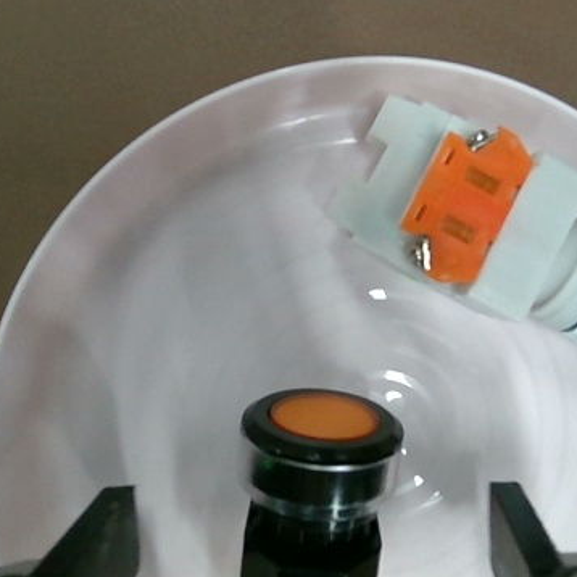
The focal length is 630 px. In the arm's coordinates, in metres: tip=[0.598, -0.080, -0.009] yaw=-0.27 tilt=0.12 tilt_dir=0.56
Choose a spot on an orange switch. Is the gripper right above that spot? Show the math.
Orange switch: pixel (315, 503)
Where the gripper would land: (312, 498)
Gap right in the image ≈ 0.000 m
Gap up in the image ≈ 0.016 m
Image right, in the arm's axes = (cos(yaw), sin(yaw)) = (cos(-0.27), sin(-0.27)) = (0.964, -0.267)
Image up, in the arm's axes = (-sin(yaw), cos(yaw)) = (0.267, 0.964)
Move = gap right · image right + gap up · image up = 0.000 · (0.964, -0.267) + 0.016 · (0.267, 0.964) = (0.004, 0.015) m
Target = tip + move = (0.598, -0.080) + (0.004, 0.015) = (0.602, -0.065) m
Length of the move = √(0.004² + 0.015²) = 0.016 m
Lined up (within 0.02 m)? 0.016 < 0.02, so yes
